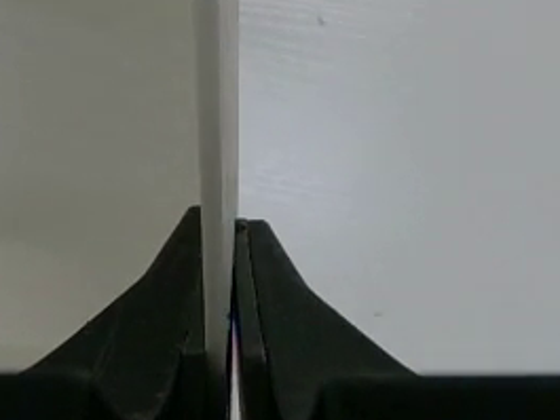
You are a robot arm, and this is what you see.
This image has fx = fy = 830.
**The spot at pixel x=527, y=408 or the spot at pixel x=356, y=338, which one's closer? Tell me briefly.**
The spot at pixel x=527, y=408, it seems.

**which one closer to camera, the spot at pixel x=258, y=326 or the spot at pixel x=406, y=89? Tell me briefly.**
The spot at pixel x=258, y=326.

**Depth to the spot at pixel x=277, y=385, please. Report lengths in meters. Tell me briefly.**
Estimated at 0.075 m.

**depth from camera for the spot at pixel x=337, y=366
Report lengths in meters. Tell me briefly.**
0.082 m, roughly.

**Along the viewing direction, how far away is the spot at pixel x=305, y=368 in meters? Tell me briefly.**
The camera is 0.081 m from the spot at pixel x=305, y=368.

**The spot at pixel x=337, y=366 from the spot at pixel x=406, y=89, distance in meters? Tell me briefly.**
Best guess: 0.259 m.

